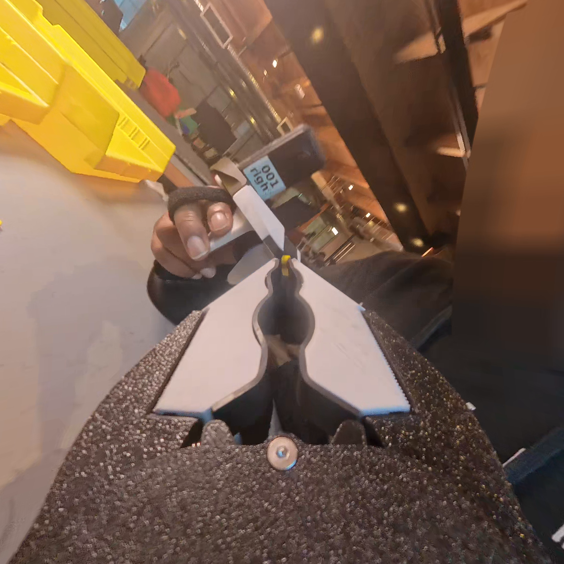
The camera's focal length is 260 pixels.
Depth reading at the point at (534, 397) (cm)? Tell me briefly. -> The point at (534, 397) sits about 21.0 centimeters away.
Estimate the camera's range to the point at (4, 250). Answer in cm. Tell me briefly. -> Its depth is about 19.2 centimeters.
What distance is the point at (140, 55) from the camera at (cm)? Tell me briefly. -> Its depth is about 413.8 centimeters.
